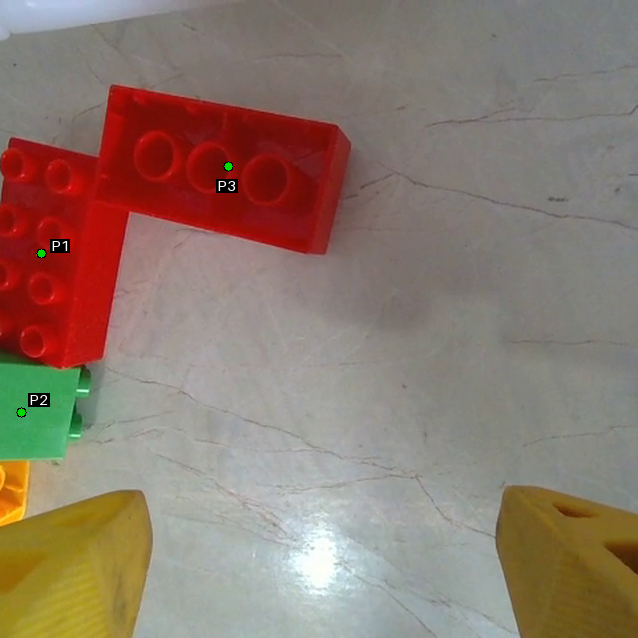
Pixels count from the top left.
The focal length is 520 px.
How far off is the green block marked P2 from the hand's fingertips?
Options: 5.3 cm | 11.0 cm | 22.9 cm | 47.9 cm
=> 11.0 cm
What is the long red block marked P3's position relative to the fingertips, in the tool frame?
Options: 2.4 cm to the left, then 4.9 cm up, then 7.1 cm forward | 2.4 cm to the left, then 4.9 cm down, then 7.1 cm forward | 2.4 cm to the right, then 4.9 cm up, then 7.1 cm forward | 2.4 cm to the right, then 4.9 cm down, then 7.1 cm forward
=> 2.4 cm to the left, then 4.9 cm up, then 7.1 cm forward
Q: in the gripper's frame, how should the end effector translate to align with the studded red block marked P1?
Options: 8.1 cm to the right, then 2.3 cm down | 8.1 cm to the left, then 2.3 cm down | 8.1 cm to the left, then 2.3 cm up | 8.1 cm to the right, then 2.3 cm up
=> 8.1 cm to the left, then 2.3 cm up
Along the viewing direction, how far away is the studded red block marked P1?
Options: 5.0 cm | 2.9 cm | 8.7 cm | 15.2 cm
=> 15.2 cm
